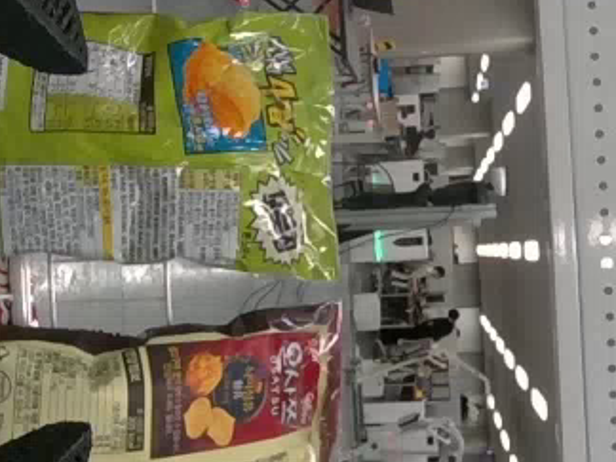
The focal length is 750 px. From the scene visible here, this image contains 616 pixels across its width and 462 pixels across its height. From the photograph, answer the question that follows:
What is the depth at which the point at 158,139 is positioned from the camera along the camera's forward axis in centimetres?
42.7

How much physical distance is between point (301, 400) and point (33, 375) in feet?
0.517

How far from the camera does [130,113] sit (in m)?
0.426

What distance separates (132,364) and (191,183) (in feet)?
0.343

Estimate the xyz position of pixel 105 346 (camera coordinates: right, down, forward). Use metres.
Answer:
(-0.109, 0.064, 0.420)

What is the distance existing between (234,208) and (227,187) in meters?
0.013

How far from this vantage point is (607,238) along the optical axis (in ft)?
1.456

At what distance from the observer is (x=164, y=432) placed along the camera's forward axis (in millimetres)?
417

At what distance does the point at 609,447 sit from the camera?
1.441 ft

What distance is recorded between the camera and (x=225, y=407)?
1.426 ft

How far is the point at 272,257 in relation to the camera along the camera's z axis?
1.503 feet

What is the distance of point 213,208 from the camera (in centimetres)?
43.8

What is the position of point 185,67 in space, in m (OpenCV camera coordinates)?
(-0.069, -0.093, 0.438)

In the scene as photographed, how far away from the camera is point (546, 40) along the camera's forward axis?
45.0 centimetres

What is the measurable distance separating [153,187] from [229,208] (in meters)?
0.044

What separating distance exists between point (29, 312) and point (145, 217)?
13.0 cm

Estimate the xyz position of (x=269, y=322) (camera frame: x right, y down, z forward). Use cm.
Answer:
(-2.3, 5.6, 46.4)

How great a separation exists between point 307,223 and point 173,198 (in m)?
0.083
